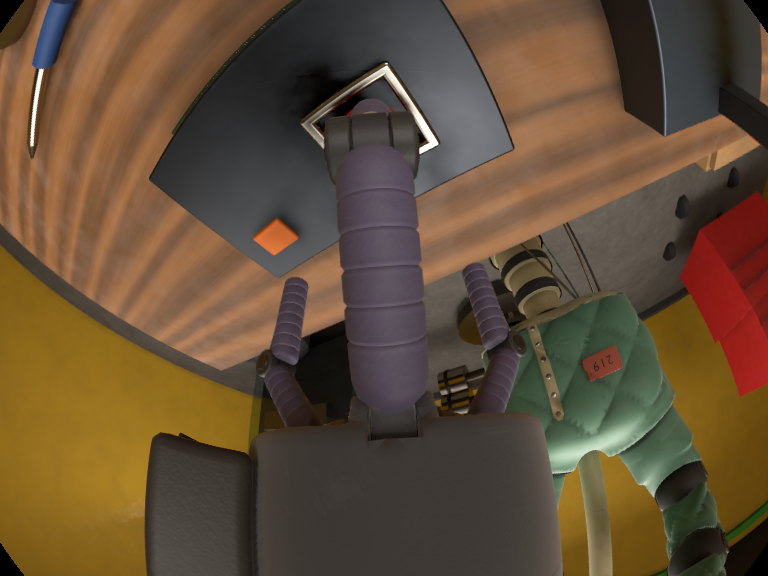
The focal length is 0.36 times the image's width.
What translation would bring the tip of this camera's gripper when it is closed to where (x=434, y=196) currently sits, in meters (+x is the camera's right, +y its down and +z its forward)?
(0.042, -0.048, 0.082)

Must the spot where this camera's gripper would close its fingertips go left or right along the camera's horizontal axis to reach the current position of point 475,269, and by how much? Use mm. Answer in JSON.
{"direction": "right", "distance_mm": 50}

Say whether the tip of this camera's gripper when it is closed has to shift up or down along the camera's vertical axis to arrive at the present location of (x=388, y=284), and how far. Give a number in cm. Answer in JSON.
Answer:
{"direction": "down", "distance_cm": 2.5}

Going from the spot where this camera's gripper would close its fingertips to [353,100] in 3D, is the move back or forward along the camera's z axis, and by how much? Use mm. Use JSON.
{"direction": "back", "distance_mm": 26}

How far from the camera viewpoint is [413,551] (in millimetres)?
27

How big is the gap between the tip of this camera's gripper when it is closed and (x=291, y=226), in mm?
64

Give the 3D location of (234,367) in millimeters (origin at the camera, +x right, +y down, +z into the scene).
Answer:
(-1483, 789, 2405)

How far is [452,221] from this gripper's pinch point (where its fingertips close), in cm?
12.4

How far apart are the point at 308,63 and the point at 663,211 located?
7.022ft

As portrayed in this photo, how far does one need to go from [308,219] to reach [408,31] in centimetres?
11.5

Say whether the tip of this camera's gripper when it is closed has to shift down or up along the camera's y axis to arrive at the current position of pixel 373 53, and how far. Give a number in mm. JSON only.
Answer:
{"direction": "up", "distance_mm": 74}

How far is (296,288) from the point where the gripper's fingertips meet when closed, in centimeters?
5.3

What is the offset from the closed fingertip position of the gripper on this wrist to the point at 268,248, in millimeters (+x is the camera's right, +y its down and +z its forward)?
(-73, 0, 36)

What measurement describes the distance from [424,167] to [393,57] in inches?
2.35

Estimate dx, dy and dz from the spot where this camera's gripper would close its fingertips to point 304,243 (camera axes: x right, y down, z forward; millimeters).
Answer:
(-50, -3, 41)

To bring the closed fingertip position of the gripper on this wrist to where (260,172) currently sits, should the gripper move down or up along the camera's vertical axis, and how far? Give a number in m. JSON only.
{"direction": "up", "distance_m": 0.036}

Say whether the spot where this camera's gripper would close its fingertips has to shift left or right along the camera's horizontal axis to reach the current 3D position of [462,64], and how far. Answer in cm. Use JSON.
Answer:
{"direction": "right", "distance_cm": 3.6}

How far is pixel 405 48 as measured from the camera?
0.09 metres

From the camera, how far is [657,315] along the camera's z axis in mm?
2095

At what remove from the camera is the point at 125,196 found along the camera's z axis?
170mm
